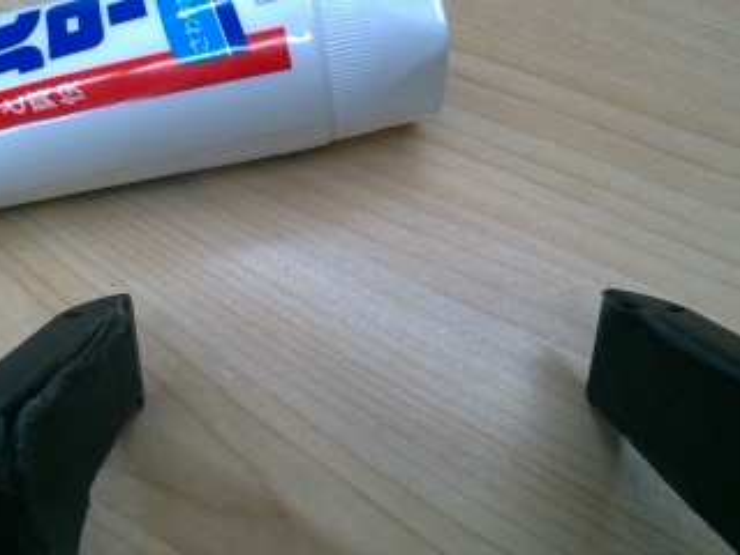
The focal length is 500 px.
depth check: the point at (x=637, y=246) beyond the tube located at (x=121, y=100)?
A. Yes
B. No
A. Yes
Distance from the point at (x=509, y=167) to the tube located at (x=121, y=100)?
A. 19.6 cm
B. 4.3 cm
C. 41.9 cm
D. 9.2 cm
D. 9.2 cm
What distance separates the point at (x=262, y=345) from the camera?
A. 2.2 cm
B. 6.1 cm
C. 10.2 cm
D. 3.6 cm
C. 10.2 cm
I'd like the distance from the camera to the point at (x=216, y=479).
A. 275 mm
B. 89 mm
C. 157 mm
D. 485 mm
B. 89 mm
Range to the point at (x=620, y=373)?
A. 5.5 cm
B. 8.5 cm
B. 8.5 cm
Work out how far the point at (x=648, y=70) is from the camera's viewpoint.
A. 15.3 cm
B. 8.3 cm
A. 15.3 cm
